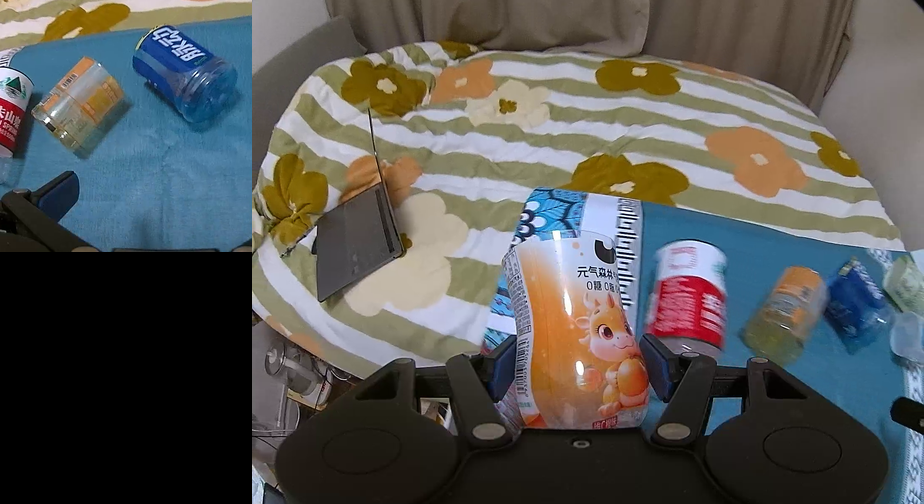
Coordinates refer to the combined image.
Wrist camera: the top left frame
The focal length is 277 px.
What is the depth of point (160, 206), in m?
0.235
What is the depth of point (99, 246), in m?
0.223
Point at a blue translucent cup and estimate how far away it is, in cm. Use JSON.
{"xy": [183, 73], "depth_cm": 23.1}
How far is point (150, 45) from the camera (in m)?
0.248
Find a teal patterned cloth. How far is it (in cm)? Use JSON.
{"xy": [198, 169], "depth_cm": 24.6}
